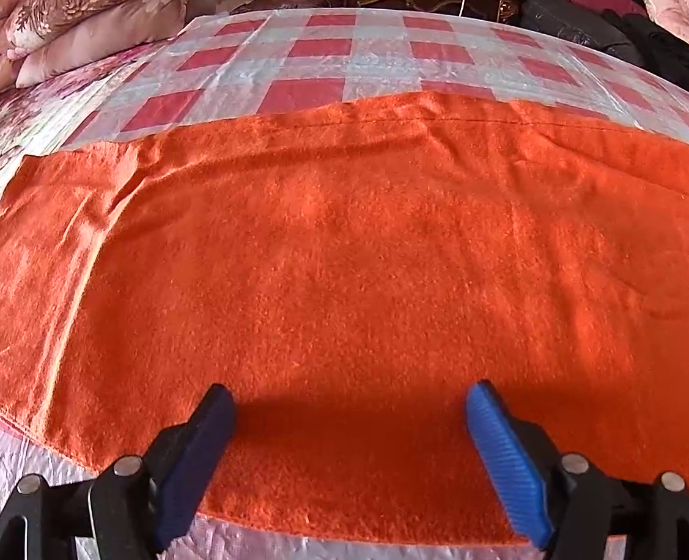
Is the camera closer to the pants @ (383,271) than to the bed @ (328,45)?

Yes.

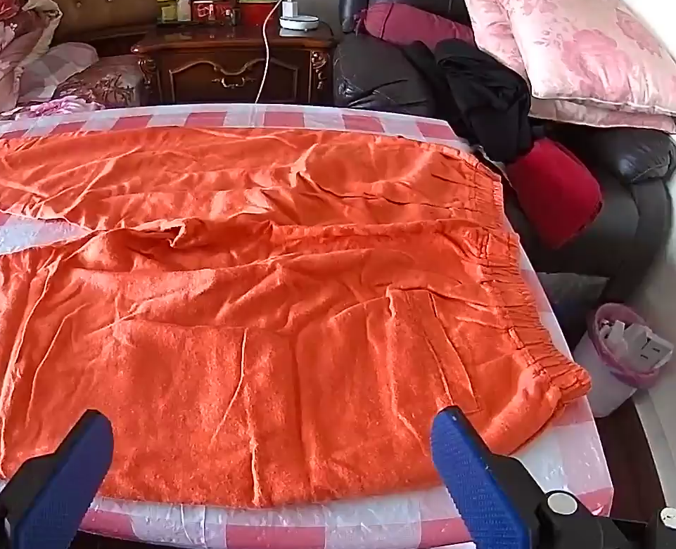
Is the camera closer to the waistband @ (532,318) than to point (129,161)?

Yes.

